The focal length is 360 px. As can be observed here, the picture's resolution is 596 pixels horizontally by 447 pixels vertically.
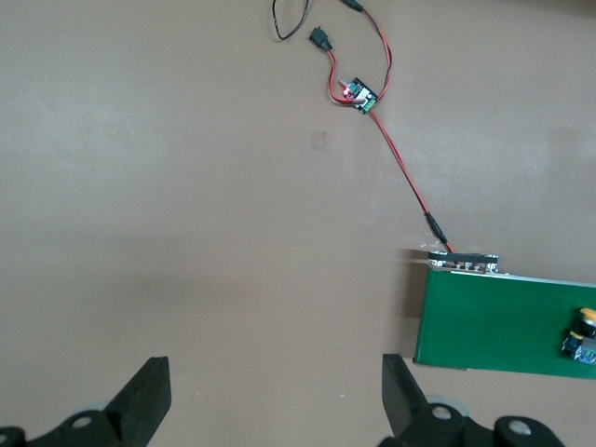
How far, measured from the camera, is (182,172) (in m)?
0.58

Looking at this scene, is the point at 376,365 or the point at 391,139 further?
the point at 376,365

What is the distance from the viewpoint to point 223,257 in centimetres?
59.4

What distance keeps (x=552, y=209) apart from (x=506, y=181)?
3.76 inches

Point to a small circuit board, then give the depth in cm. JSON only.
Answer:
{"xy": [361, 97], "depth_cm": 56.5}

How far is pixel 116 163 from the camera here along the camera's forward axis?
57.1cm

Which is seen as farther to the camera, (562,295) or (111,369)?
(111,369)

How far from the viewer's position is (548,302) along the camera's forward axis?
21.49 inches

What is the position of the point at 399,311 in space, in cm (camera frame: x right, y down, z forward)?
(16.8, 14.3, 61.3)

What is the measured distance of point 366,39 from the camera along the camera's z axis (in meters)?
0.56

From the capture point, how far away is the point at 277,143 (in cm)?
57.7

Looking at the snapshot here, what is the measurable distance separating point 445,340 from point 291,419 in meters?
0.30

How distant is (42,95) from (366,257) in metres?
0.57

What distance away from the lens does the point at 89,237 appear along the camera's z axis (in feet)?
1.91

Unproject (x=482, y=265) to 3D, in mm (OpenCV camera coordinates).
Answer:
(287, 60, 567)

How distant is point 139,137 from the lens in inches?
22.38

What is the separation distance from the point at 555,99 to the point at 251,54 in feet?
1.63

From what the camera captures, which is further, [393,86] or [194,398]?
[194,398]
